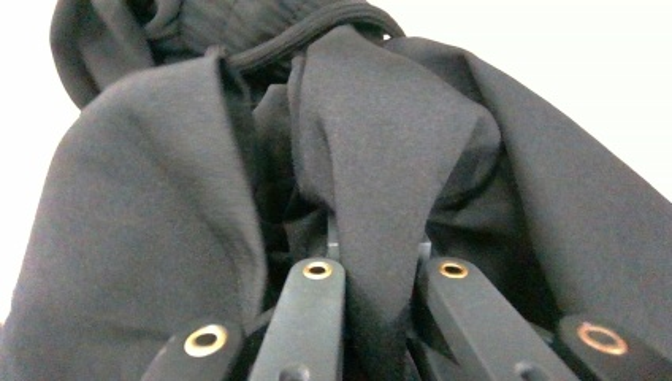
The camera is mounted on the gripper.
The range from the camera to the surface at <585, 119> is 22.7 cm.
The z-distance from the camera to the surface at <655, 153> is 21.3 cm.
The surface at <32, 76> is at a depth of 22.9 cm.
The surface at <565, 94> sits 23.4 cm from the camera.
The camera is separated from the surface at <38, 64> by 23.4 cm.
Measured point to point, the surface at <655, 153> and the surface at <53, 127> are 37.7 cm apart.
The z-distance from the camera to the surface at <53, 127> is 21.3 cm.
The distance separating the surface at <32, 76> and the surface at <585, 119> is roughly 37.1 cm.
